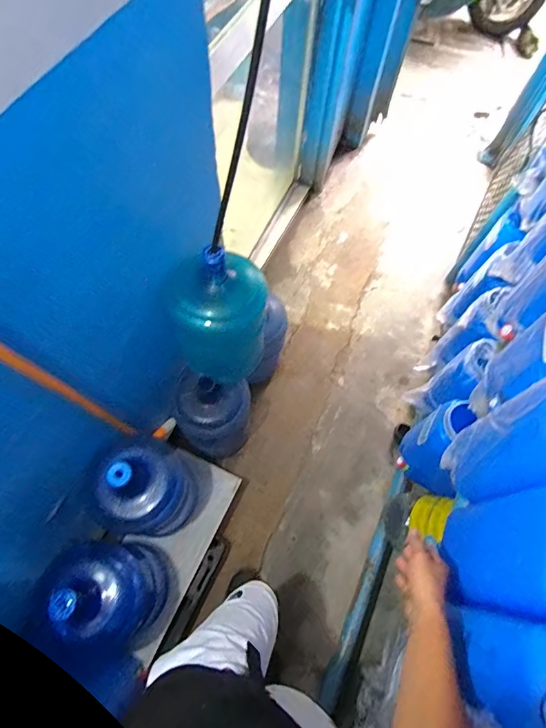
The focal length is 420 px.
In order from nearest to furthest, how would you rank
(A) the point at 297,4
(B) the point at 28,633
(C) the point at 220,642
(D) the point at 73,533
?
(C) the point at 220,642 → (B) the point at 28,633 → (D) the point at 73,533 → (A) the point at 297,4

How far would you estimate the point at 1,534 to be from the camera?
2.905 ft

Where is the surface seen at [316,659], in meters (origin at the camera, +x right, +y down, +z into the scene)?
(0.132, 0.903, 1.283)

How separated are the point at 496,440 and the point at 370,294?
126.9cm

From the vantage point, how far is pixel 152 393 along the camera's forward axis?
120.3 centimetres

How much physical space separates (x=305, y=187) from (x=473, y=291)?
1039 mm

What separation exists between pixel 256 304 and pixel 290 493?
78.5 centimetres

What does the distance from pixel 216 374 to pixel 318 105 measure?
49.57 inches

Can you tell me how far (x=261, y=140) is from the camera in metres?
2.242

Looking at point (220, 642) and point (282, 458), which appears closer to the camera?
point (220, 642)

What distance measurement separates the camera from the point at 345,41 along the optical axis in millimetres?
1534

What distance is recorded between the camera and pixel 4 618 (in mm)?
855

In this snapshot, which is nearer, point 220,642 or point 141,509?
point 220,642

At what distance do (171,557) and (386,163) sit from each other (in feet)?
6.907

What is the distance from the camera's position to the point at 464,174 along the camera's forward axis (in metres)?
2.243

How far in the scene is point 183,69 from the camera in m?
0.772

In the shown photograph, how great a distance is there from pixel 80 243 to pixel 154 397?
54.7 cm

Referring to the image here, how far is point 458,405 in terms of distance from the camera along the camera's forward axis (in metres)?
1.086

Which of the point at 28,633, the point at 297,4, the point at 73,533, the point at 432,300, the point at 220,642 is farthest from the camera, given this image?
the point at 432,300

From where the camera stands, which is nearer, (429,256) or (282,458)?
(282,458)

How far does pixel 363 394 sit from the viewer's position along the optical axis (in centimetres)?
172.1

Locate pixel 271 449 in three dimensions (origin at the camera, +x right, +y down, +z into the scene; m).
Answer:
(-0.004, 0.325, 1.590)

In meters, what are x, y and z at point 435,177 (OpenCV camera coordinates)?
(0.861, -0.989, 2.229)
